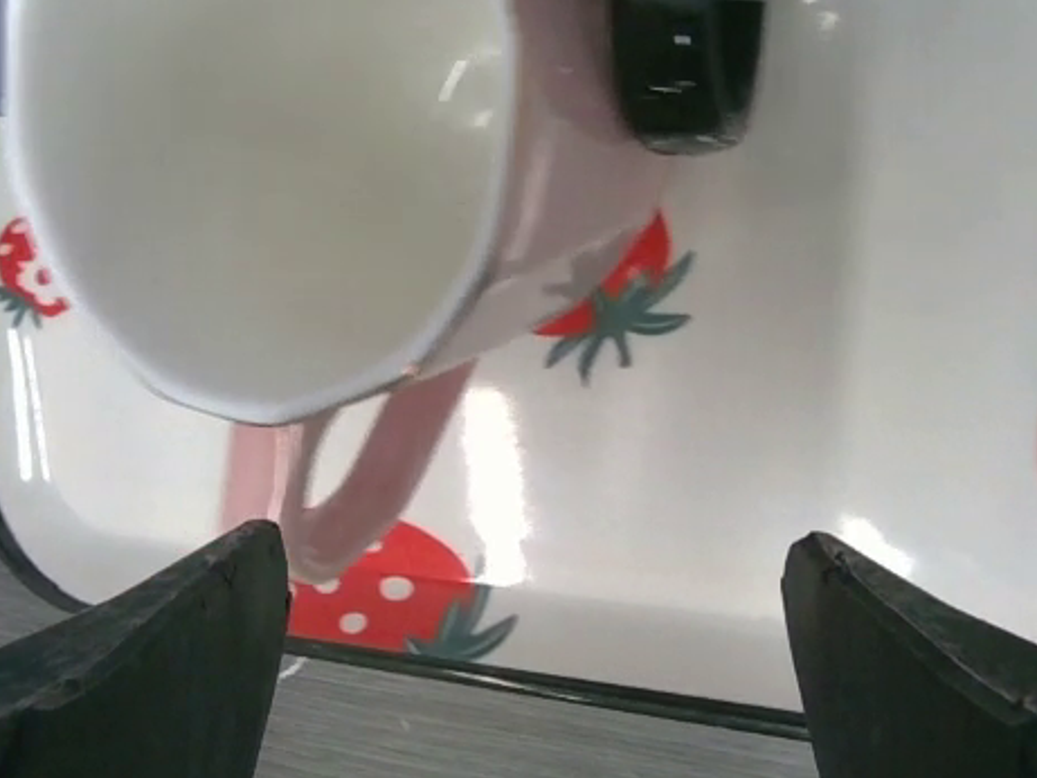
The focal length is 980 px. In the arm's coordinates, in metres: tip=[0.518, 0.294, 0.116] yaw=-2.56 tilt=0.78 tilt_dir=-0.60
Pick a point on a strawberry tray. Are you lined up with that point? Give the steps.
Strawberry tray: pixel (984, 327)
Spot straight below the gripper: (673, 449)
Gap right in the picture: about 0.067 m
Gap up in the picture: about 0.030 m
Picture right, in the arm's axes = (cos(yaw), sin(yaw)) = (cos(-2.56), sin(-2.56)) = (-0.836, -0.549)
Picture up, in the arm's axes = (-sin(yaw), cos(yaw)) = (0.549, -0.836)
Move = gap right * picture right + gap up * picture up = 0.067 * (-0.836, -0.549) + 0.030 * (0.549, -0.836) = (-0.040, -0.062) m
Goal = tip + move = (0.518, 0.294) + (-0.040, -0.062) = (0.478, 0.232) m
Length of the move = sqrt((-0.040)^2 + (-0.062)^2) = 0.074 m
Lined up (within 0.02 m)? 0.074 >= 0.02, so no
